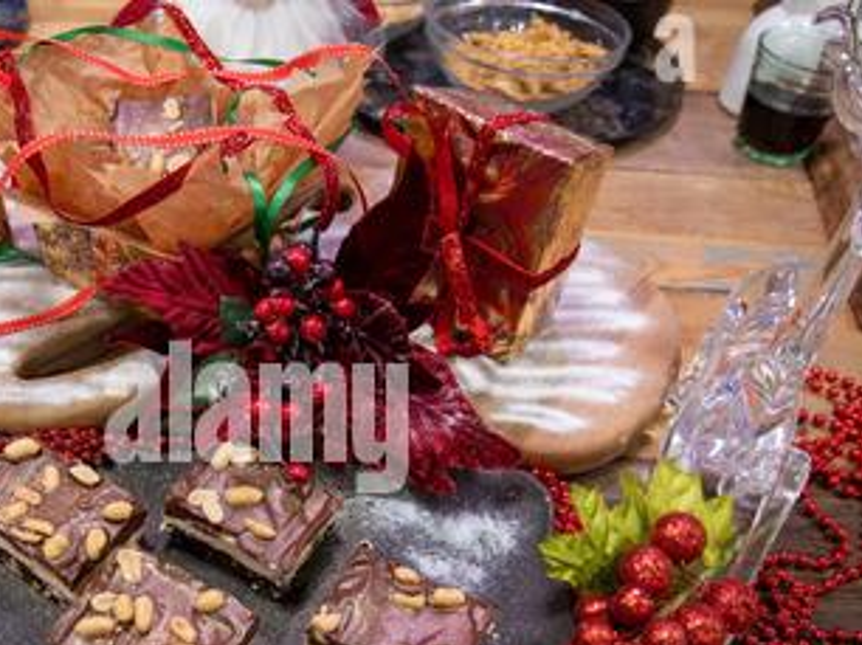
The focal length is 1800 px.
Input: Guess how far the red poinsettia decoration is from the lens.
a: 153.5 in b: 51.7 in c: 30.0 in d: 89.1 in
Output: c
